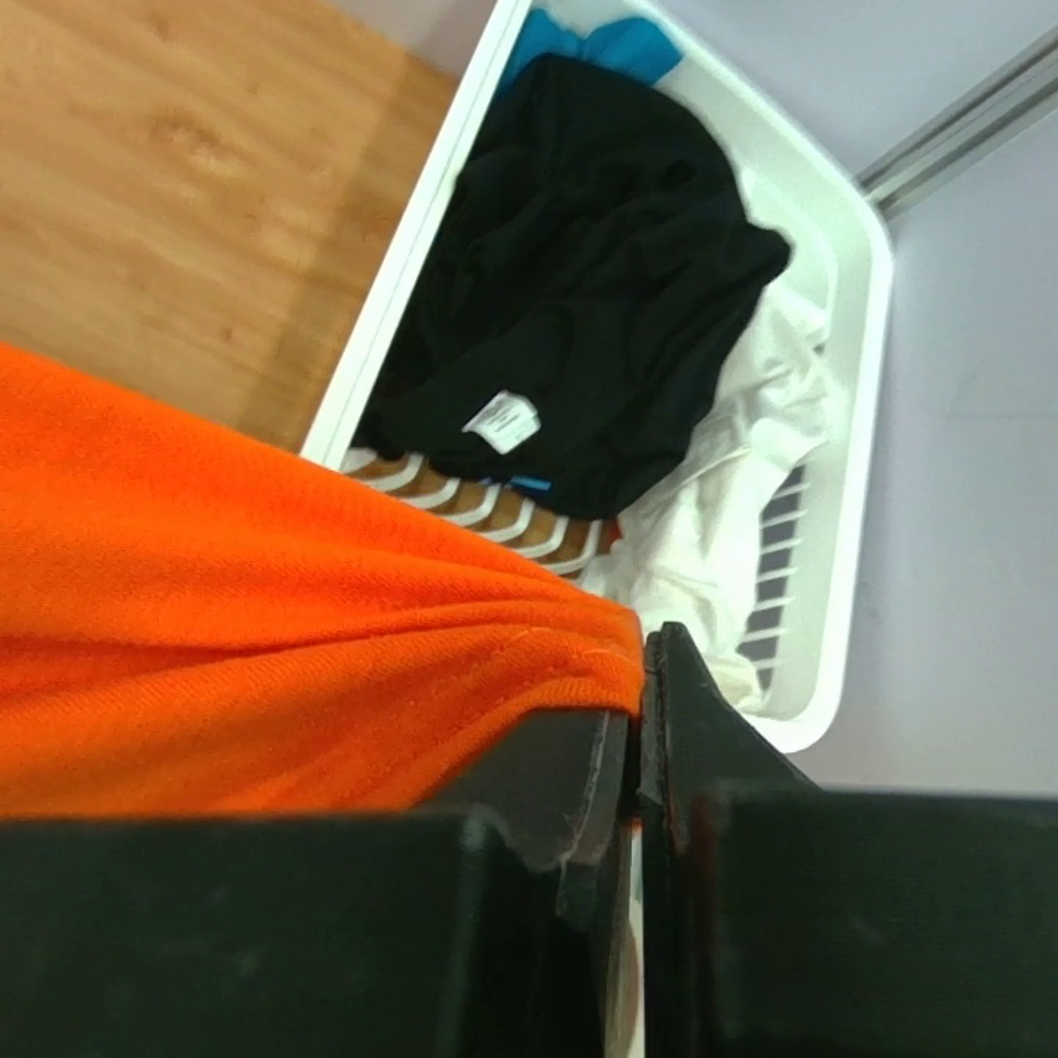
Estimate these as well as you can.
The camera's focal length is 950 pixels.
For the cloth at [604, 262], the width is 16cm.
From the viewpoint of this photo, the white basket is 67cm away.
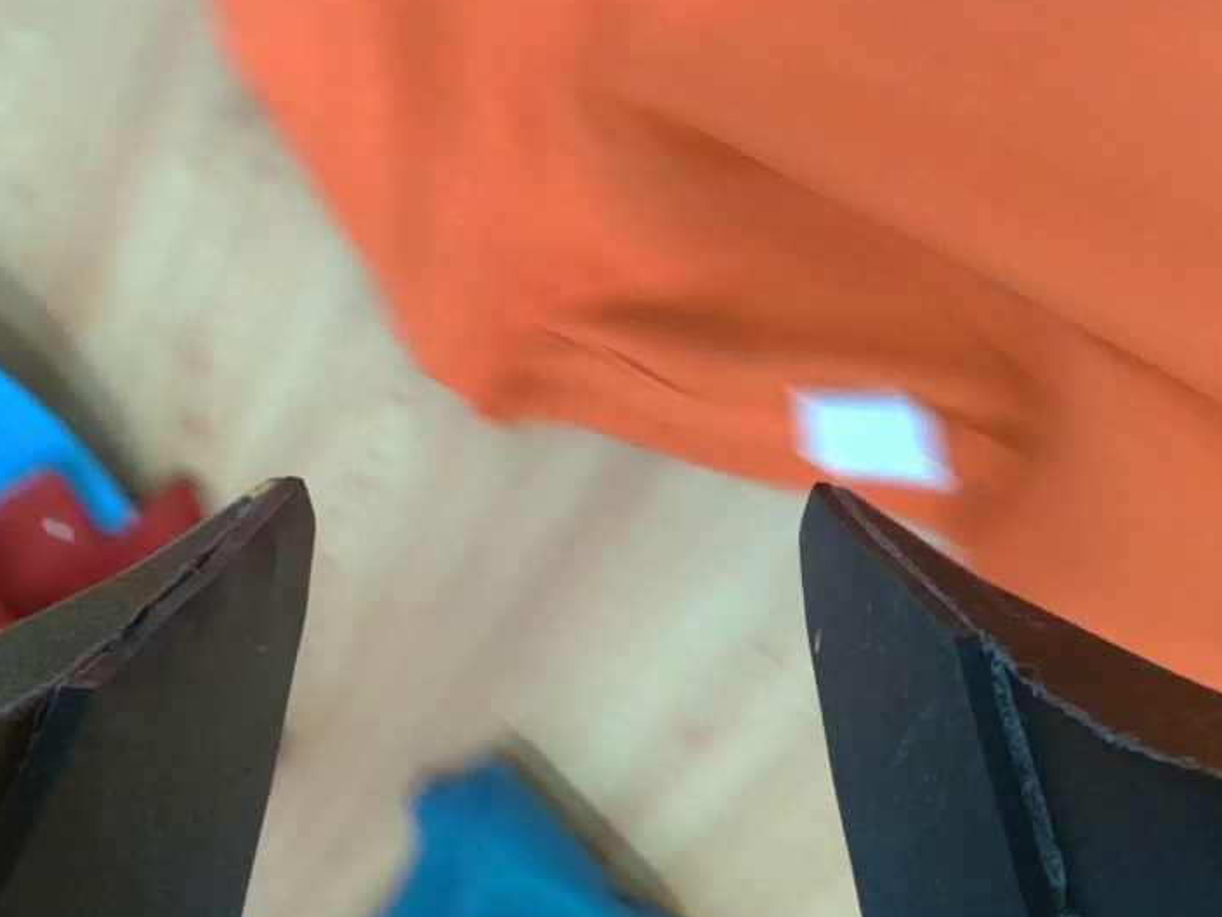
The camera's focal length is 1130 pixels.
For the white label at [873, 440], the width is 2cm.
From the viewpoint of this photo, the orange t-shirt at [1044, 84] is 23cm away.
